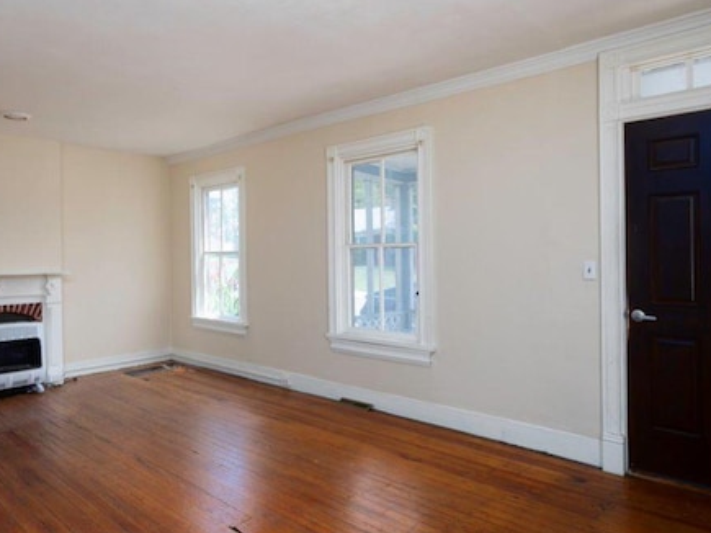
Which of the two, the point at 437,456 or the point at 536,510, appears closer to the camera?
the point at 536,510

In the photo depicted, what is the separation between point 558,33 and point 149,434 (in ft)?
12.6

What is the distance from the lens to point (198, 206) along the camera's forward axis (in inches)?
240

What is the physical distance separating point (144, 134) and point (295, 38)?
282cm

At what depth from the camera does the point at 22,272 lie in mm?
4945

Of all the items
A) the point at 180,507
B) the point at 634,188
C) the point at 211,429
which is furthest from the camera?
the point at 211,429

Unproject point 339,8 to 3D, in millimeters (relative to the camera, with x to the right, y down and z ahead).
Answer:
(-91, -1338, 2662)

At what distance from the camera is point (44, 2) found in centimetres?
234

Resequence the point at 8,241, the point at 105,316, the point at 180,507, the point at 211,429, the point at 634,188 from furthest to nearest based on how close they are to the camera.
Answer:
the point at 105,316 → the point at 8,241 → the point at 211,429 → the point at 634,188 → the point at 180,507

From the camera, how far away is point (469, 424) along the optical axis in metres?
3.97

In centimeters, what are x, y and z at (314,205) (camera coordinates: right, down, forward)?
(-40, -58, 486)

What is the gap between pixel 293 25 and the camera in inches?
111

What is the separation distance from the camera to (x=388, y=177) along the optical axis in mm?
4446

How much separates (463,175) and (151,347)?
4.37 meters

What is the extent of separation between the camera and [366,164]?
4560 millimetres

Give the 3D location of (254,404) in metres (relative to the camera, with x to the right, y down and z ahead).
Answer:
(-0.91, 1.22, 4.62)

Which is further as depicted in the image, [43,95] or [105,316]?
[105,316]

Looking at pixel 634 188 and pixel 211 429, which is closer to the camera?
pixel 634 188

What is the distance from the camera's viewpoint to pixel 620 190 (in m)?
3.33

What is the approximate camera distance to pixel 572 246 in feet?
11.5

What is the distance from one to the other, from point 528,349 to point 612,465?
0.79 metres

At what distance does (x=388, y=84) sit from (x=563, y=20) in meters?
1.31

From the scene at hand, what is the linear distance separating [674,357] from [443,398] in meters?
1.51
